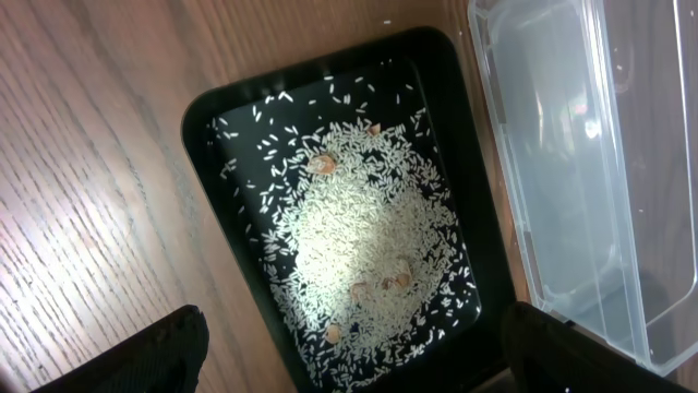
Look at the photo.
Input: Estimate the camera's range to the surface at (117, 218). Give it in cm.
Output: 23.0 cm
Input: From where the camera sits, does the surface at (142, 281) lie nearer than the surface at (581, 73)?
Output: yes
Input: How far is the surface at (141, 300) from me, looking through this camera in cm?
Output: 24.1 cm
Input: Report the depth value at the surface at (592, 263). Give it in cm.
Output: 37.2 cm
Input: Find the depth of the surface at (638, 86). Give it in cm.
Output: 36.2 cm
